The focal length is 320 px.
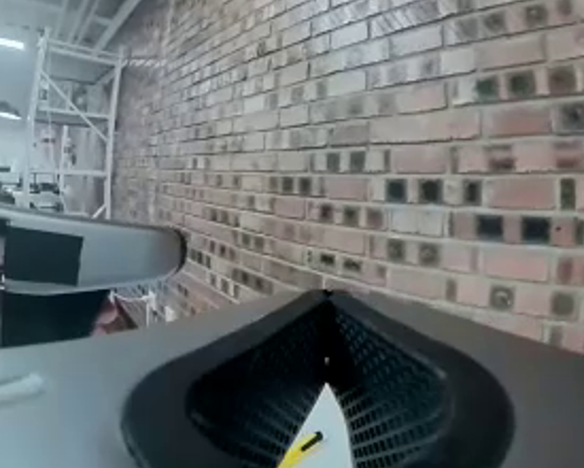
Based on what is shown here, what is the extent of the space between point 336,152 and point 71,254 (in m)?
0.656

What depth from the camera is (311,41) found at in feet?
2.395

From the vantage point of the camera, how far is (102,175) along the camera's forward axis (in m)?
2.282

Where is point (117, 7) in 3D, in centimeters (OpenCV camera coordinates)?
(-193.7, -222.0, 263.5)

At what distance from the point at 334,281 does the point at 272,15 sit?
79.4cm

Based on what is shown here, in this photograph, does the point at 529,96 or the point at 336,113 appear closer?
the point at 529,96

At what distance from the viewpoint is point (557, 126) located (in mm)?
379

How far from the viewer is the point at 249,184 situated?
3.228 feet

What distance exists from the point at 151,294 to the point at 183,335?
1842 millimetres

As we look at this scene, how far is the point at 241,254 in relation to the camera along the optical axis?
3.474 feet

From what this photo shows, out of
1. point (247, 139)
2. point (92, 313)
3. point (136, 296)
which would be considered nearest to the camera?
point (92, 313)

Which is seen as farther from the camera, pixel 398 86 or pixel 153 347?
pixel 398 86

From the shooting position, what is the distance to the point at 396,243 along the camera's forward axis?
63.7 cm

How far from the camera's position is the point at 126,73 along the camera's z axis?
2.111m

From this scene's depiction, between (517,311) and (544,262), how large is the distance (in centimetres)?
9.8

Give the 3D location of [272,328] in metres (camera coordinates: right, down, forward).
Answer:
(-0.006, 0.027, 0.094)

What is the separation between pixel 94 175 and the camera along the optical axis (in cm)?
223.5

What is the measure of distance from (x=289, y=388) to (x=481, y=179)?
522mm

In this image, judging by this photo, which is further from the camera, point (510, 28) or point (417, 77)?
point (417, 77)

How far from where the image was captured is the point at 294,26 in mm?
769

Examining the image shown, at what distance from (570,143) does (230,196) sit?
94.7 centimetres

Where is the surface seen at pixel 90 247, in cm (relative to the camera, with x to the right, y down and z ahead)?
(-8.2, 0.9, 12.6)

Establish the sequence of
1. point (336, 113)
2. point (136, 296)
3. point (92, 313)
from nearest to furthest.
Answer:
1. point (92, 313)
2. point (336, 113)
3. point (136, 296)
